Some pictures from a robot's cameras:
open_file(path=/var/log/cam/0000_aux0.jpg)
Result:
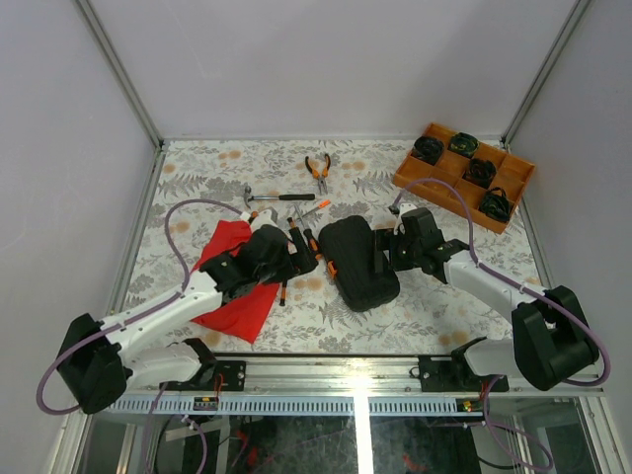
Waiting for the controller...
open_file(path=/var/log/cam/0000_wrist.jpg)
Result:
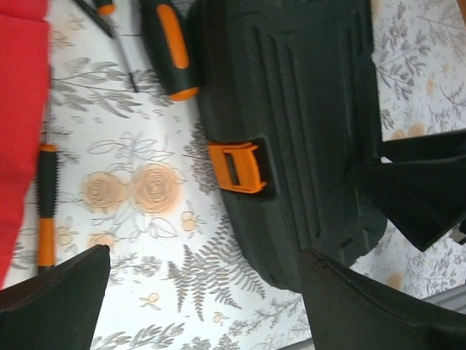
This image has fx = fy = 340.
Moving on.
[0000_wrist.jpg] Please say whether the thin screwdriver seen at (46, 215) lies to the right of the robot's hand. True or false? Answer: False
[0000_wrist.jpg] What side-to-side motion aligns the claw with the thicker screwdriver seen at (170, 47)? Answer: Left by 2.2 centimeters
